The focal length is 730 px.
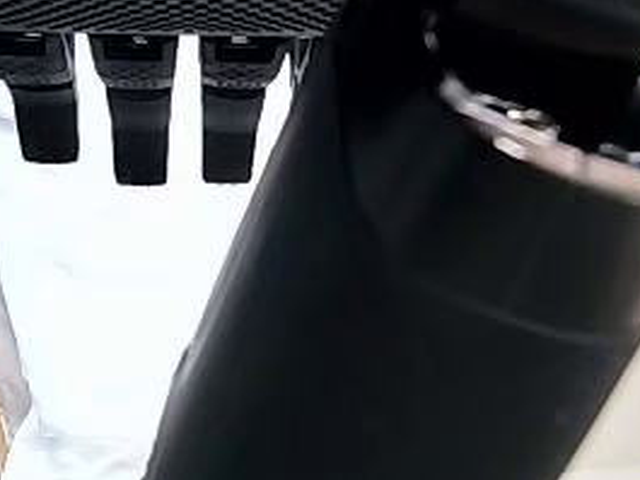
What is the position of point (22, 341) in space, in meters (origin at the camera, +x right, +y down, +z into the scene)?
(-0.276, 0.095, 0.658)

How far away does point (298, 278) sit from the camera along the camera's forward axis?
0.07m

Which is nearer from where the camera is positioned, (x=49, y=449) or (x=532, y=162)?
(x=532, y=162)

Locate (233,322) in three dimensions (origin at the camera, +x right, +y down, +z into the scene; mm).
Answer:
(-8, 8, 70)

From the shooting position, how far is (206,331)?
0.244 ft

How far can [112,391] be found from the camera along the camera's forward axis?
0.66m

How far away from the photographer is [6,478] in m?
0.72

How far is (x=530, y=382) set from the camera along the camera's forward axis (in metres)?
0.07

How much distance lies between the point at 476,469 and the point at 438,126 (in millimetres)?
31

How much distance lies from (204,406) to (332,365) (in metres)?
0.02

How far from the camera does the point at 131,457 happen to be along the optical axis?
67.2cm

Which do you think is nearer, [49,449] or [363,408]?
[363,408]

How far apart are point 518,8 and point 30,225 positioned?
2.038 ft

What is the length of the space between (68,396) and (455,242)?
67.2cm

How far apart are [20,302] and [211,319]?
0.63 meters

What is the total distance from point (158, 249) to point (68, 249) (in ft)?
0.26

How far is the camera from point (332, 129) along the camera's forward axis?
61 mm

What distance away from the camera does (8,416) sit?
29.28 inches

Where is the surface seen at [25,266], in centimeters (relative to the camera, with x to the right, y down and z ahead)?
(-26.3, 2.5, 62.8)

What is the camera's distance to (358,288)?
63 mm
